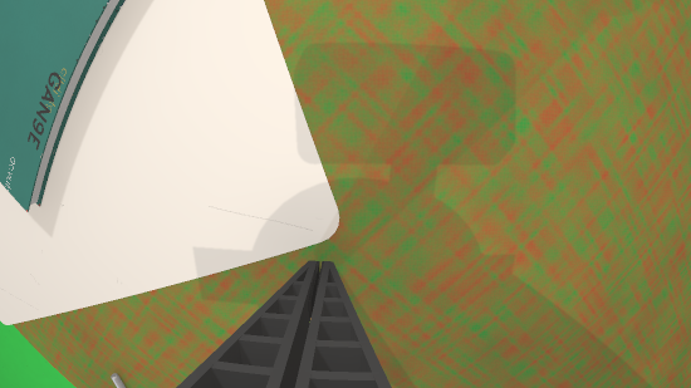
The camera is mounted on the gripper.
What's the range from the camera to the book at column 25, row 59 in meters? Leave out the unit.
0.100
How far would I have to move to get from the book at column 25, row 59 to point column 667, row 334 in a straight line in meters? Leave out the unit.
0.370
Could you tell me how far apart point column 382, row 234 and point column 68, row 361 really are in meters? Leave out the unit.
0.206
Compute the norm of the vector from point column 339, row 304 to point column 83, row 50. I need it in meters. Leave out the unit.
0.128
